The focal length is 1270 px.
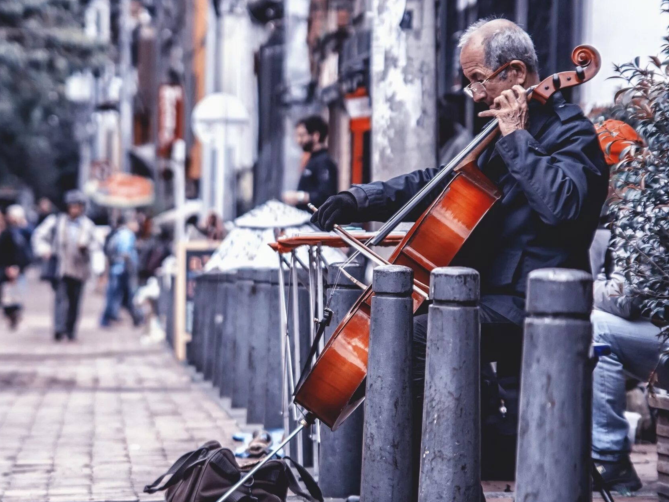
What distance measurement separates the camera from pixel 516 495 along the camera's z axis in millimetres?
3141

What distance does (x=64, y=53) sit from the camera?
2742 cm

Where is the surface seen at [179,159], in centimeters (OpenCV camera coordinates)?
(-265, -157, 2160)

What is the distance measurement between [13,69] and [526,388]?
25.0 m

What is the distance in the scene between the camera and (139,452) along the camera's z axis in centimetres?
721

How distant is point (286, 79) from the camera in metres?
19.7

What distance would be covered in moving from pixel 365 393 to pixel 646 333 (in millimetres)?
1555

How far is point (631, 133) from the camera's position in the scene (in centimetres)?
578

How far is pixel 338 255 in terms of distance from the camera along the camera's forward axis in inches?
251

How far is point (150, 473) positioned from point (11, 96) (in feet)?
71.6

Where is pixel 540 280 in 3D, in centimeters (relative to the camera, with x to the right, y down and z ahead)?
(50, 7, 310)

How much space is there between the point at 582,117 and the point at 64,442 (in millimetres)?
4273

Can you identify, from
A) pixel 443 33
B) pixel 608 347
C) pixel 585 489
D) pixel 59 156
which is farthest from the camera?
pixel 59 156

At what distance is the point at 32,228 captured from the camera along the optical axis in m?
41.6

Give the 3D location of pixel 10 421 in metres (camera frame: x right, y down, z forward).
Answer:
(-2.21, 1.16, 8.57)

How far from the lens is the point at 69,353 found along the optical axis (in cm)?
1485

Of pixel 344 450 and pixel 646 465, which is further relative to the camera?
pixel 646 465

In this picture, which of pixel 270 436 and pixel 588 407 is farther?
pixel 270 436

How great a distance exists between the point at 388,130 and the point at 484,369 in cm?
195

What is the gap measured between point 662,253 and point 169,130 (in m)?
31.7

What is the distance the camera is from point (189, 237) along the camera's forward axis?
1569 cm

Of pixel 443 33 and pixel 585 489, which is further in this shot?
pixel 443 33

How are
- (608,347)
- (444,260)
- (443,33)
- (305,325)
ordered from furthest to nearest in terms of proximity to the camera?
(443,33), (305,325), (608,347), (444,260)
